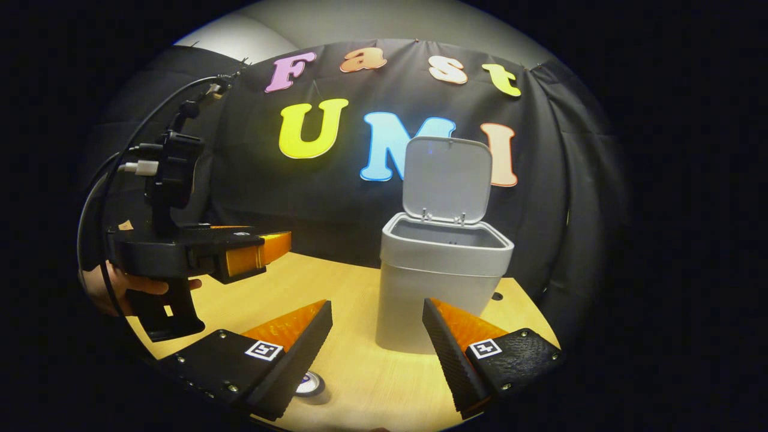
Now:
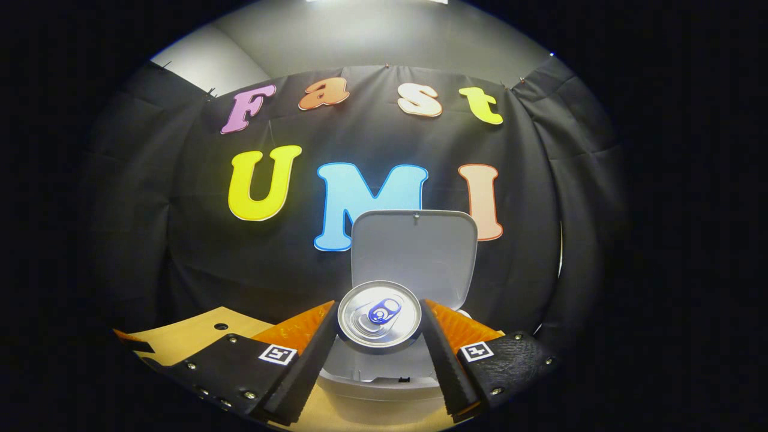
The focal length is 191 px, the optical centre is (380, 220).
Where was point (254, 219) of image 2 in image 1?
[305, 156]
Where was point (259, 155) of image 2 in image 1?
[308, 106]
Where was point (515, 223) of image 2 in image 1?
[528, 178]
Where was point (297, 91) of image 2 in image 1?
[336, 57]
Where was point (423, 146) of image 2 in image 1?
[452, 105]
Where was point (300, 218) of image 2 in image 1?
[347, 155]
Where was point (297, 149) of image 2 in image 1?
[344, 101]
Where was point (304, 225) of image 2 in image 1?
[351, 160]
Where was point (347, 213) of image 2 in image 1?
[389, 150]
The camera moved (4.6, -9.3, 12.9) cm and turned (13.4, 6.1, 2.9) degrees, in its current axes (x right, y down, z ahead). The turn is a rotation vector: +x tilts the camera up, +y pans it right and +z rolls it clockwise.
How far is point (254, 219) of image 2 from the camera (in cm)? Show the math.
Match in image 1: (305, 156)
Lens distortion: too large to triangulate
Depth ≈ 52.9 cm
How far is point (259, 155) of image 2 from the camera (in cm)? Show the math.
Match in image 1: (308, 106)
Lens distortion: too large to triangulate
Depth ≈ 54.0 cm
